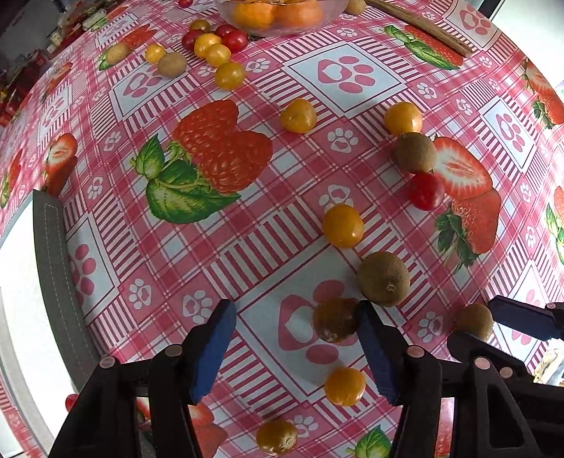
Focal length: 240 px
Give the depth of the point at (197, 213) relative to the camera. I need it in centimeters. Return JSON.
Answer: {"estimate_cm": 13.4}
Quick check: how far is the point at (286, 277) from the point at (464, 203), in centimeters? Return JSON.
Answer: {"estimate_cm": 12.9}
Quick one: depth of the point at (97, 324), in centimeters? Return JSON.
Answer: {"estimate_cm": 12.4}
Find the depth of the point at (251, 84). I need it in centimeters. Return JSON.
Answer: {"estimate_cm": 15.3}
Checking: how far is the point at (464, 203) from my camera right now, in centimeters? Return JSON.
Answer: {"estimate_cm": 12.8}
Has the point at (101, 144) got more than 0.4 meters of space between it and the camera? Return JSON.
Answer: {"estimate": false}
